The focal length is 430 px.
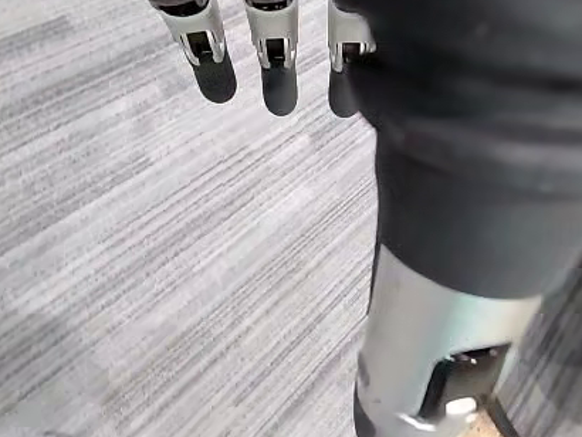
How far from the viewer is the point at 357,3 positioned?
0.060m

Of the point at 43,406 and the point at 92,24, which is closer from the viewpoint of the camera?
the point at 43,406

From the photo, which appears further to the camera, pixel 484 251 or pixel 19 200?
pixel 19 200

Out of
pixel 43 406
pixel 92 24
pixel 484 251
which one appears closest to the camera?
pixel 484 251

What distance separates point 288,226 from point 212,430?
0.298 metres

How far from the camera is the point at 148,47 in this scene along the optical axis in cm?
63.7

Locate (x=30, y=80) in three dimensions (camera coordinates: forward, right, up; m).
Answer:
(0.582, -0.333, 0.178)

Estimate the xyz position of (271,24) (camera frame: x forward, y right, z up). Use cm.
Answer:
(15.0, -0.6, 6.8)

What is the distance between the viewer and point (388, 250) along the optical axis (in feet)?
0.234

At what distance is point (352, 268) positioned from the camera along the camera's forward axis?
702mm

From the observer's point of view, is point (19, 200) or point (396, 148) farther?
point (19, 200)

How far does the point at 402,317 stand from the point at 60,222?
58.1 centimetres

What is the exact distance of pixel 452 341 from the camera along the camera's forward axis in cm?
6.8

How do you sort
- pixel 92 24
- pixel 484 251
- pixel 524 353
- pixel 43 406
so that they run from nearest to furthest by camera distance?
pixel 484 251, pixel 43 406, pixel 92 24, pixel 524 353

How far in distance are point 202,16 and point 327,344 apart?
599 millimetres

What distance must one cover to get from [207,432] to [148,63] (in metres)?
0.516

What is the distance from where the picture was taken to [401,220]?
6.6cm

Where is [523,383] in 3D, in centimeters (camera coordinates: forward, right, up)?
(94.8, 53.0, -37.7)

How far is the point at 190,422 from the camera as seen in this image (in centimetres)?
57.7

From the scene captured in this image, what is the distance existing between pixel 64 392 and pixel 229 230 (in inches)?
10.86

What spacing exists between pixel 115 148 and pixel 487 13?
615 millimetres

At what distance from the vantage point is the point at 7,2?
586 mm

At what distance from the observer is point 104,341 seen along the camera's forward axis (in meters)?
0.557
